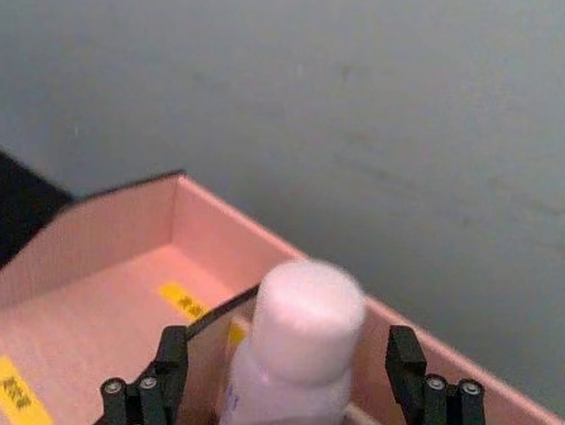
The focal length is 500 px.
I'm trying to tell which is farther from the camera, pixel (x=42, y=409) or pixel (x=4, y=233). Pixel (x=4, y=233)
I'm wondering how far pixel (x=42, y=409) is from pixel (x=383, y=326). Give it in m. About 0.163 m
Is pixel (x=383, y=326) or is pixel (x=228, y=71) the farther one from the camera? Pixel (x=228, y=71)
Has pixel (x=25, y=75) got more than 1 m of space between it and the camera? Nope
